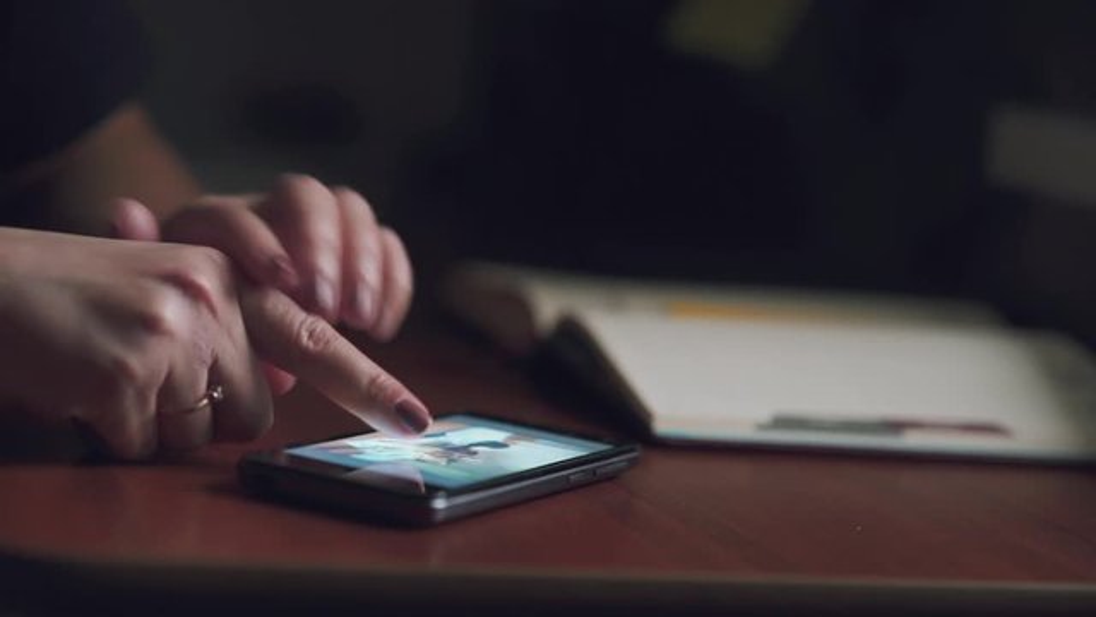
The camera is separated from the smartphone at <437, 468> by 80.1 cm.
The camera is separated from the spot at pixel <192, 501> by 77.6 cm.
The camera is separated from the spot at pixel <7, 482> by 78.0 cm.
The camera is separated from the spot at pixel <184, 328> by 81.2 cm.
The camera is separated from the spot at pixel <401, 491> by 76.6 cm.
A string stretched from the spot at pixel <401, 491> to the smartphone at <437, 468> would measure 3.7 cm.
